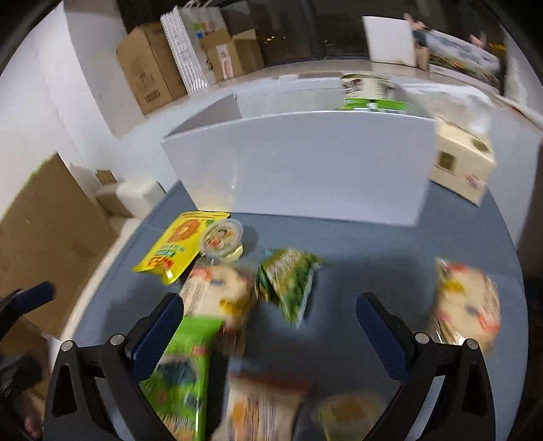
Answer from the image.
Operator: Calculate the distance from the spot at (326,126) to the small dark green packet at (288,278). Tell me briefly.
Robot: About 12.1 cm apart.
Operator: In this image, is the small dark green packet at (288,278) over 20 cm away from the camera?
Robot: No.
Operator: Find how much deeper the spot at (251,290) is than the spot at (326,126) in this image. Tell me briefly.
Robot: 3.6 cm behind.
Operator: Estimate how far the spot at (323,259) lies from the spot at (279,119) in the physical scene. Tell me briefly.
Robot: Looks like 13.0 cm.
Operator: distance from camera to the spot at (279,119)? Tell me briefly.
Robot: Roughly 15.0 cm from the viewpoint.
